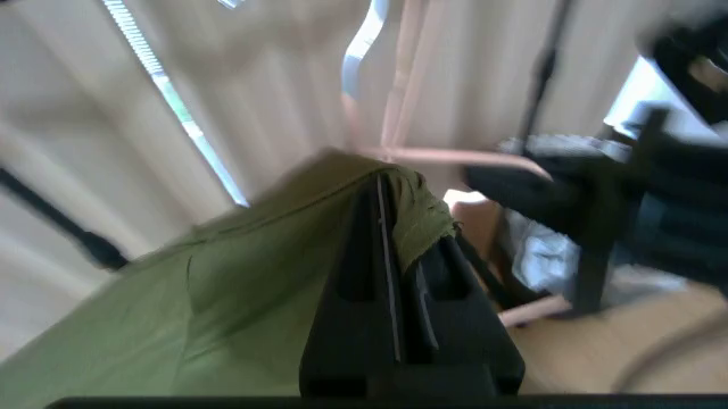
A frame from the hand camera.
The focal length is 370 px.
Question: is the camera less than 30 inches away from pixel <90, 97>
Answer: yep

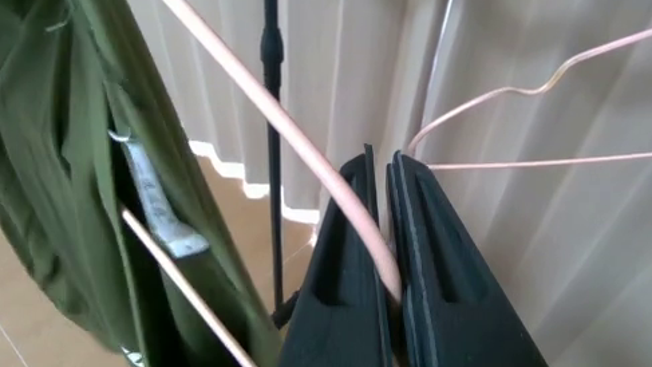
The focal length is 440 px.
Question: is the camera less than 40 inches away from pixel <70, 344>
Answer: nope

